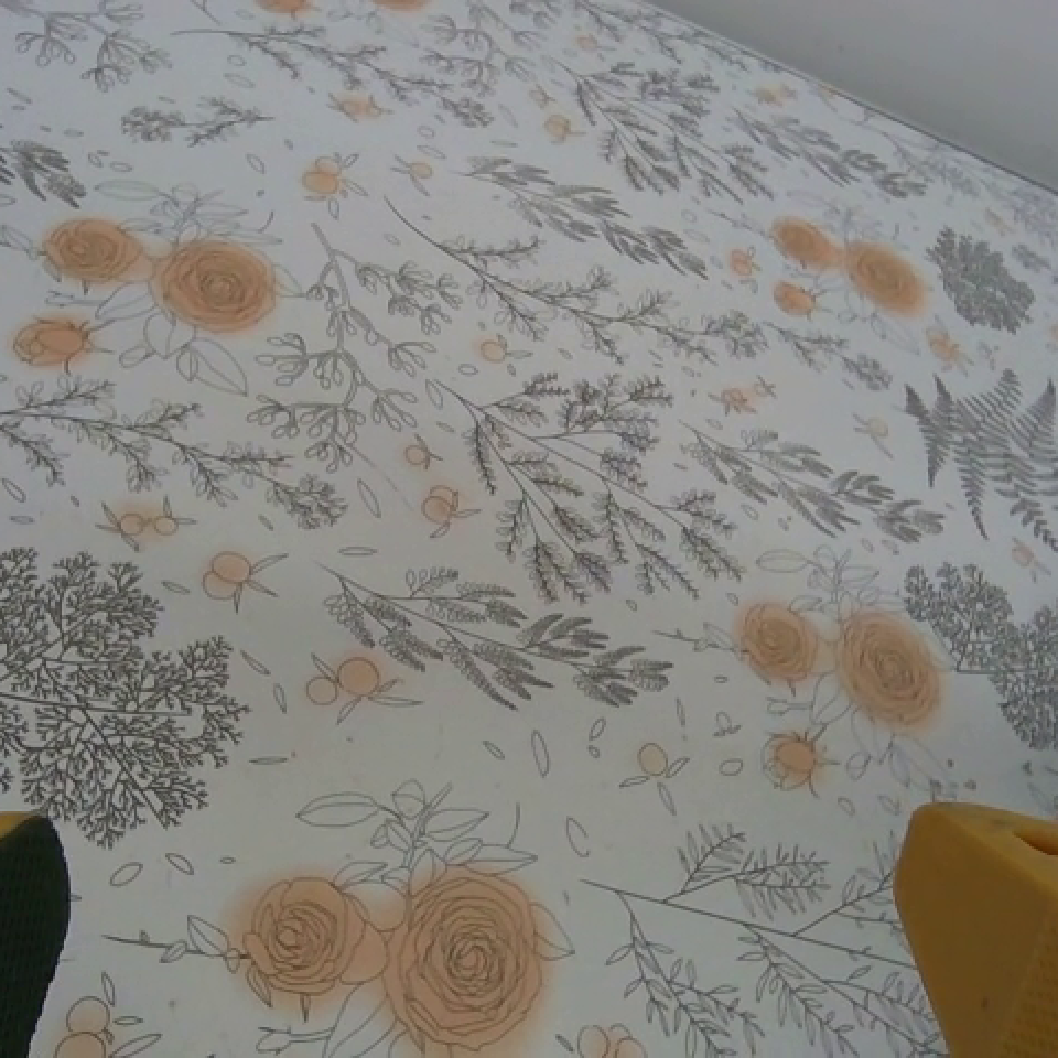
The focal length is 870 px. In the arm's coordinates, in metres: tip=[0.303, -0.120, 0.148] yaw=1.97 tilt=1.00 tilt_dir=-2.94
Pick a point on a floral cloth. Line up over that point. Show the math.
Floral cloth: pixel (472, 474)
Spot straight below the gripper: (314, 952)
Error right in the picture ≈ 0.040 m
Error up in the picture ≈ 0.142 m
Picture right, in the arm's axes = (cos(yaw), sin(yaw)) = (cos(1.97), sin(1.97)) = (-0.389, 0.921)
Picture up, in the arm's axes = (-sin(yaw), cos(yaw)) = (-0.921, -0.389)
Move = error right × picture right + error up × picture up = 0.040 × (-0.389, 0.921) + 0.142 × (-0.921, -0.389) = (-0.146, -0.018) m
Goal = tip + move = (0.303, -0.120) + (-0.146, -0.018) = (0.157, -0.138) m
Distance to move = √((-0.146)² + (-0.018)²) = 0.147 m
Lined up before moving (within 0.02 m)? 0.147 ≥ 0.02, so no
